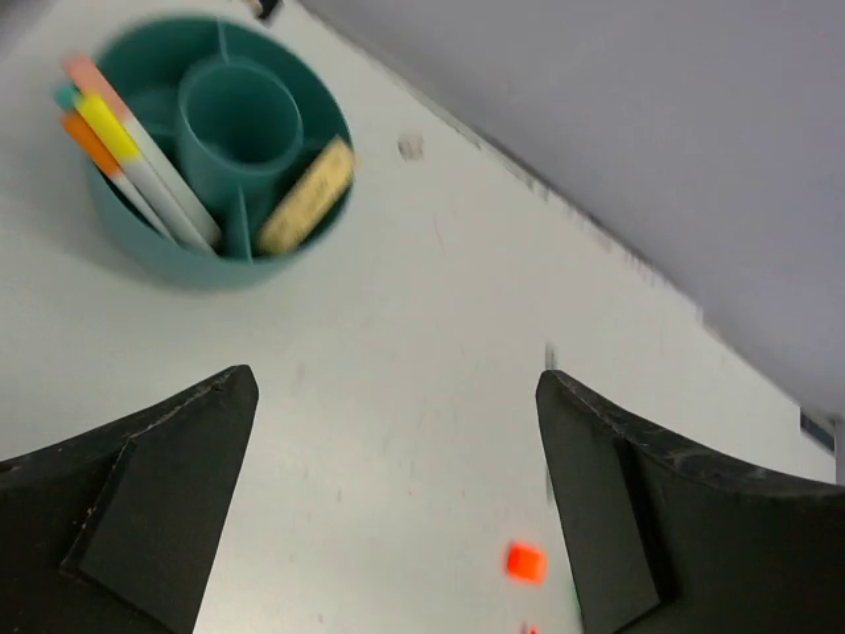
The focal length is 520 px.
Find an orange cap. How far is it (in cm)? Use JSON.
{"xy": [526, 560], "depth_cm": 44.3}
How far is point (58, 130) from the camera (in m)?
0.329
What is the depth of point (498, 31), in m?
0.435
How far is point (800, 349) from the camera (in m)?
0.695
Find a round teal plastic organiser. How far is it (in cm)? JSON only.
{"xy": [156, 56], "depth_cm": 29.9}
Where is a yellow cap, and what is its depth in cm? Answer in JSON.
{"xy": [93, 106], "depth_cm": 22.5}
